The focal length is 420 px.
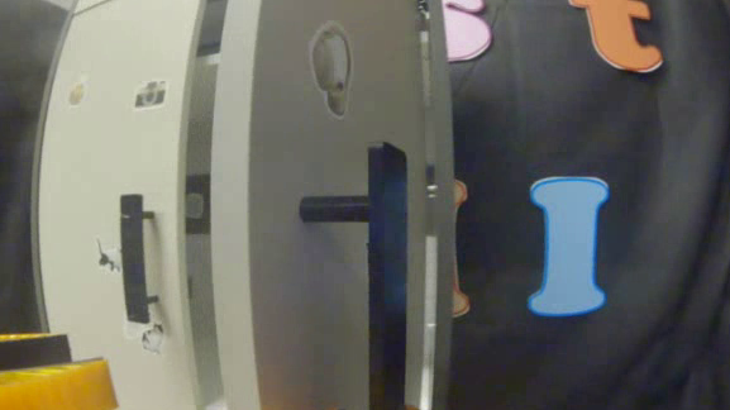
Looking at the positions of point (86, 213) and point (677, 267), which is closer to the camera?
point (86, 213)

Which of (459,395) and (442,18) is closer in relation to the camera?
(442,18)

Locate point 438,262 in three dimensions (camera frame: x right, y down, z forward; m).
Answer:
(0.060, 0.053, 0.325)

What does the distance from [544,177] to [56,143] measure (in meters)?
0.801

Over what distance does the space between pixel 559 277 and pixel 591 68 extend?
0.477 metres

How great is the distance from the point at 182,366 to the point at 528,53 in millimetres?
842

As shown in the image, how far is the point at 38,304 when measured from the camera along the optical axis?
1.325 ft

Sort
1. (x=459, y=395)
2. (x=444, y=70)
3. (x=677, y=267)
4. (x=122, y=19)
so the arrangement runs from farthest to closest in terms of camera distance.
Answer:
1. (x=459, y=395)
2. (x=677, y=267)
3. (x=122, y=19)
4. (x=444, y=70)

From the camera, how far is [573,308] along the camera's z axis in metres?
0.682

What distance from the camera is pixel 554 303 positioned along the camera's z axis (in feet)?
2.278

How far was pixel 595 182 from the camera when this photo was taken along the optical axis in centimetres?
68.0

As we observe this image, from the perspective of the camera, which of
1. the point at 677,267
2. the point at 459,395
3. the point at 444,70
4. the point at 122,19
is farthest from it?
the point at 459,395

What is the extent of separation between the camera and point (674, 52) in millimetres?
602

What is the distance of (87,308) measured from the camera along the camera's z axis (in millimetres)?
399

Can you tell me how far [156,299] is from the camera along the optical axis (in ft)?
1.240

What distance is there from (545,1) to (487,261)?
65.1 centimetres

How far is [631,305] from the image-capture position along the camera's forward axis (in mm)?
637

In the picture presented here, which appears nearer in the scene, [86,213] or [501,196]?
[86,213]

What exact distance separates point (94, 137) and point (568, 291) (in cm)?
81.9

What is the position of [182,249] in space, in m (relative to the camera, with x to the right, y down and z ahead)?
(-0.186, 0.049, 0.381)

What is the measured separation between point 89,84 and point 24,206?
0.565 metres

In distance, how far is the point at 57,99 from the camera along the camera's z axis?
1.387 ft

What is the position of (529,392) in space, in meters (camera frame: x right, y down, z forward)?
(0.341, 0.429, 0.699)
